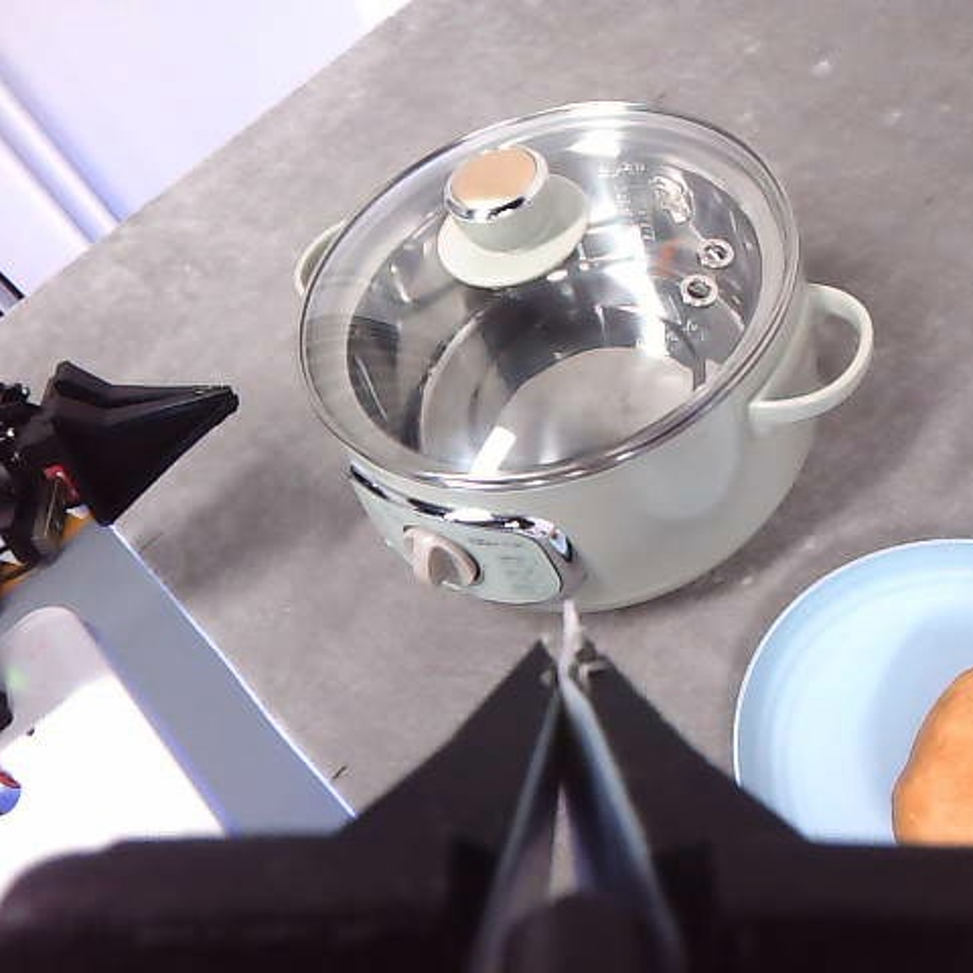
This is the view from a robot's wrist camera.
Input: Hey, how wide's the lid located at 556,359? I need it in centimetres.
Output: Looks like 23.3 cm.
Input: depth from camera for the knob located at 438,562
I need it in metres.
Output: Maybe 0.402 m.
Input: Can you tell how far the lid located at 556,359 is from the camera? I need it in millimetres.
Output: Looks like 540 mm.
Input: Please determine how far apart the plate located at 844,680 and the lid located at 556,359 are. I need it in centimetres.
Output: Looks like 24.3 cm.
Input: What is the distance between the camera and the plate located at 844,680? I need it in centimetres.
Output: It's 41.9 cm away.
